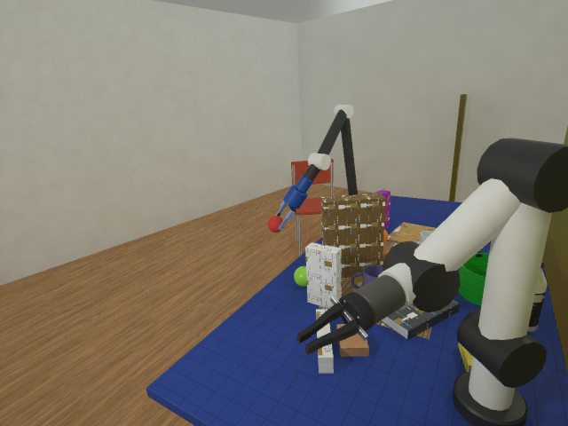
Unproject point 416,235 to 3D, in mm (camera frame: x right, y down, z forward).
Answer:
(567, 97, 1434)

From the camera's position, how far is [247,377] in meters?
0.77

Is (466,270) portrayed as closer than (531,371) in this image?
No

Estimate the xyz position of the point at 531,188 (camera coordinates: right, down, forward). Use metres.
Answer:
(0.338, -0.033, 0.459)

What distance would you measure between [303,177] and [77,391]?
1.77 m

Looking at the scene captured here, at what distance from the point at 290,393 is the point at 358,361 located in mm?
184

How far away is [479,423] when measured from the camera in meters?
0.62

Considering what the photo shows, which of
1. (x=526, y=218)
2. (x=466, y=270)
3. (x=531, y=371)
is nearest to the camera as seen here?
(x=526, y=218)

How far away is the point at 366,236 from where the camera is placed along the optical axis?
1.11 m

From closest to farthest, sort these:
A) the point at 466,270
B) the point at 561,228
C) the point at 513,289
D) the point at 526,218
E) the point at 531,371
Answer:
the point at 526,218 → the point at 513,289 → the point at 531,371 → the point at 466,270 → the point at 561,228

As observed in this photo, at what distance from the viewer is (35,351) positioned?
7.150 feet

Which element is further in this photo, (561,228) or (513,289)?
(561,228)

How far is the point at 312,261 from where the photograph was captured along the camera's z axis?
0.98m

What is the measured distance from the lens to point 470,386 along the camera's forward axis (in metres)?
0.65

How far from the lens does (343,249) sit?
44.32 inches

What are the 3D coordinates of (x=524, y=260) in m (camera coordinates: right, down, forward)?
(0.373, 0.073, 0.519)

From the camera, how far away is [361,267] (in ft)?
3.78

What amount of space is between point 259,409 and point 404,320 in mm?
431

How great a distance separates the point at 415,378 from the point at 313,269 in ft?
1.23

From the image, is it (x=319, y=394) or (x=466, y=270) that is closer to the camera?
(x=319, y=394)

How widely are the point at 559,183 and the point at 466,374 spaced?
448mm

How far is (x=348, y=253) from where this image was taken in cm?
113.1

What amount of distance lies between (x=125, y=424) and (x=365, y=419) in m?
1.49
